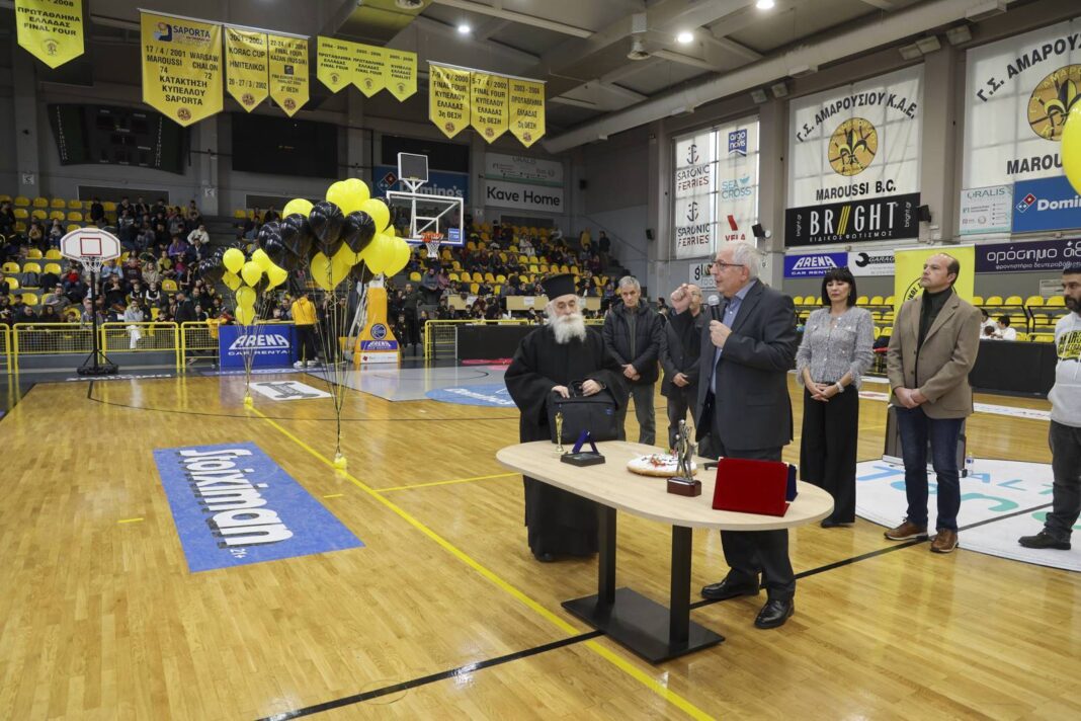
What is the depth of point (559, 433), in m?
3.398
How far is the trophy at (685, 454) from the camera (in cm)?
273.1
